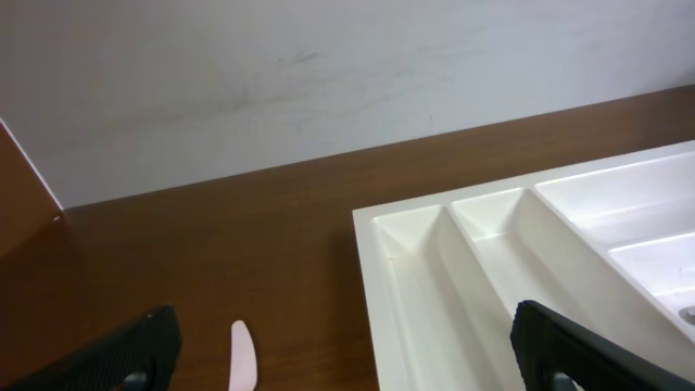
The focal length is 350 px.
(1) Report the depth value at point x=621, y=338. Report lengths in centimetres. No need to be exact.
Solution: 23
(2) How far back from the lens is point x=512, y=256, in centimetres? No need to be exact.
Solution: 33
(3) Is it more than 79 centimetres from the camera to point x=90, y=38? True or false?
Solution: false
